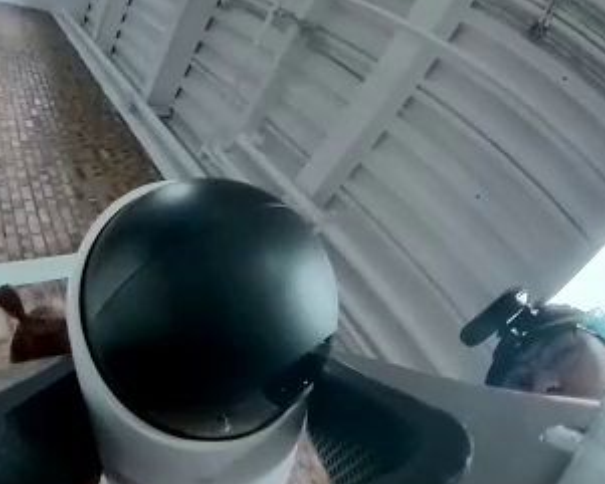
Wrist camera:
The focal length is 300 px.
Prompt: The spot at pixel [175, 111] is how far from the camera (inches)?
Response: ~104.7 inches

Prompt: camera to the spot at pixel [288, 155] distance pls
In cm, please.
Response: ~211.6 centimeters

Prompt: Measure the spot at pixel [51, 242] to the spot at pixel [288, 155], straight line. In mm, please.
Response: ~1607 millimeters

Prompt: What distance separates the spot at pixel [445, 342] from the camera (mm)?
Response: ~1817 millimeters

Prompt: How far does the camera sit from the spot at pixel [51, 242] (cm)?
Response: ~107.1 centimeters

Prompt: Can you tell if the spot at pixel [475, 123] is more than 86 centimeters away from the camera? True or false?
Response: true

